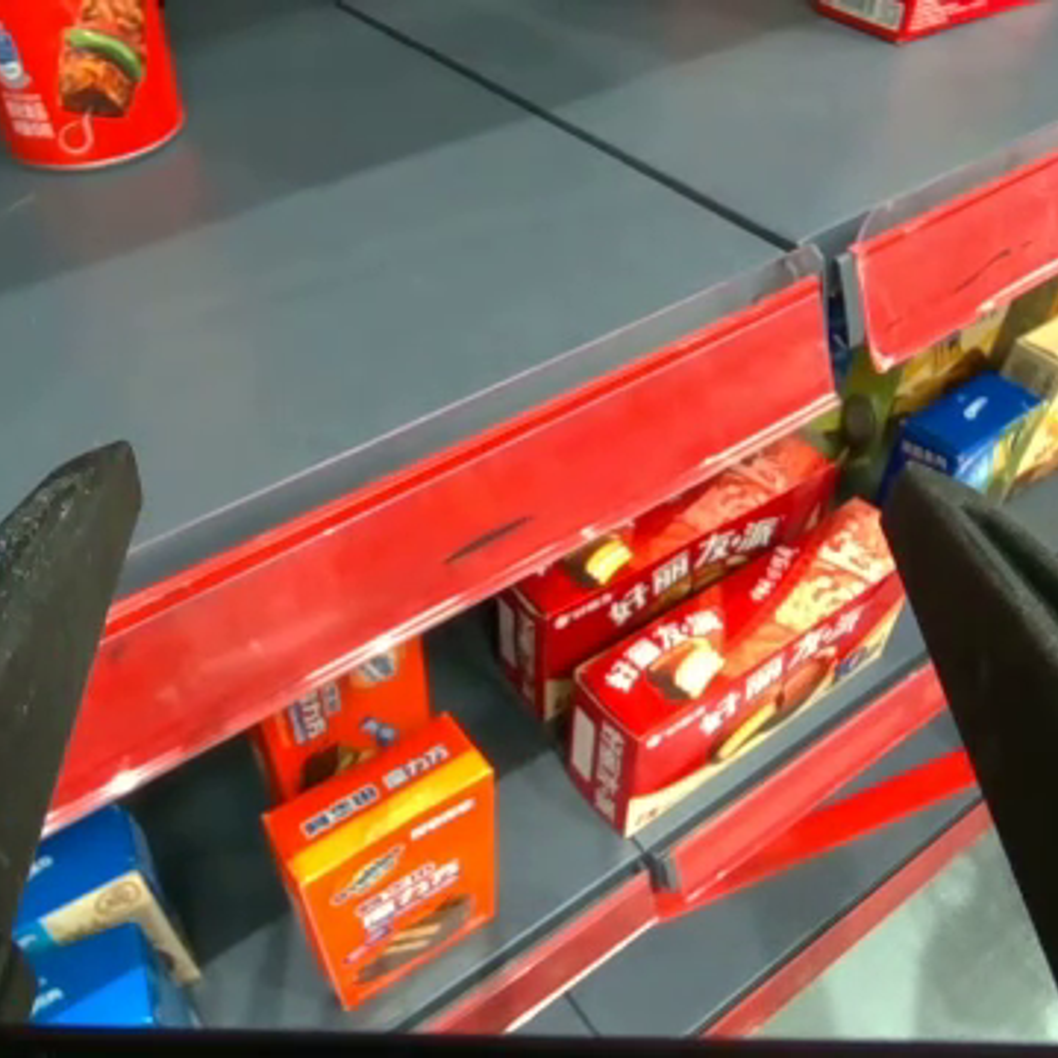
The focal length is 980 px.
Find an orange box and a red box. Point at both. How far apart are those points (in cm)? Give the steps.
Orange box: at (386, 836), depth ≈ 42.2 cm
Red box: at (739, 659), depth ≈ 54.1 cm
Offset in the image plane ≈ 20.1 cm
Depth offset = 54.1 − 42.2 = 11.9 cm
Distance = √(offset in the image plane² + depth offset²) = √(20.1² + 11.9²) = 23.4 cm
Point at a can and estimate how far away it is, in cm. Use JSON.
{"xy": [72, 57], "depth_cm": 30.9}
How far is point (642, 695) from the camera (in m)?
0.529
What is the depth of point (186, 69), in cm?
39.6
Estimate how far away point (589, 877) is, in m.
0.577
